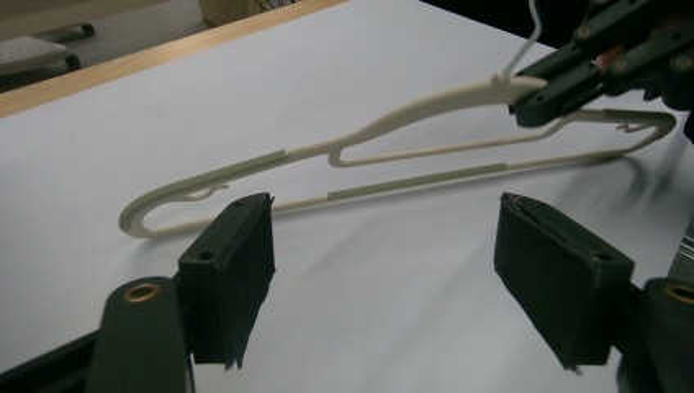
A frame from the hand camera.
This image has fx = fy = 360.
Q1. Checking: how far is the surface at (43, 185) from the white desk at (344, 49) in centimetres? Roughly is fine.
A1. Approx. 34 centimeters

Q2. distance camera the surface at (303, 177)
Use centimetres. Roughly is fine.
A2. Approx. 29 centimeters

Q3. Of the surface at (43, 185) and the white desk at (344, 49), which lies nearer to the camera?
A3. The surface at (43, 185)

